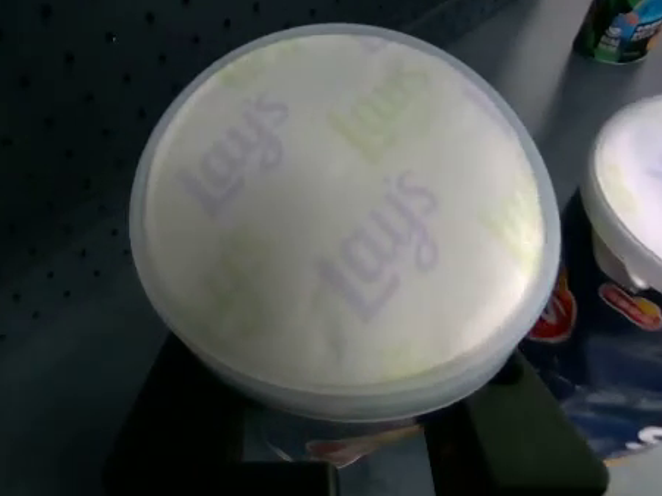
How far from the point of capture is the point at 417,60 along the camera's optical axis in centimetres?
8.3

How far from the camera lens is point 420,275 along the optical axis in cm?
6.7

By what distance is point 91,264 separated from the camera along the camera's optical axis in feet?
1.10

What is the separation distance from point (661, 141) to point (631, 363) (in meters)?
0.06

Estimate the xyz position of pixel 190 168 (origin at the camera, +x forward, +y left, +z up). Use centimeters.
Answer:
(7.2, 2.2, 1.2)

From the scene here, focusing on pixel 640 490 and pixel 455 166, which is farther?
pixel 640 490

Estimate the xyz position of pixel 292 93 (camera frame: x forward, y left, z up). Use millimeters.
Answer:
(79, 6, 25)

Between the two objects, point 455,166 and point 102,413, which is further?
point 102,413

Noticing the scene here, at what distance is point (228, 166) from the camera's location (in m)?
0.07

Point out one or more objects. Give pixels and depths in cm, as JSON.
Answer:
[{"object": "can", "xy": [341, 206], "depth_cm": 7.1}]

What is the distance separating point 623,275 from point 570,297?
27 millimetres

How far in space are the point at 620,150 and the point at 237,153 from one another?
85mm

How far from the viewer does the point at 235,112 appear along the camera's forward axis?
7.7 cm

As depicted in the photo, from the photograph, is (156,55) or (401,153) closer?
(401,153)

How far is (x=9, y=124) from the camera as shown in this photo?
239 mm

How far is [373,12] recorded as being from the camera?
0.41 meters

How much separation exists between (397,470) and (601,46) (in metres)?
0.43

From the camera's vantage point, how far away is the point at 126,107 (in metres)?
0.28
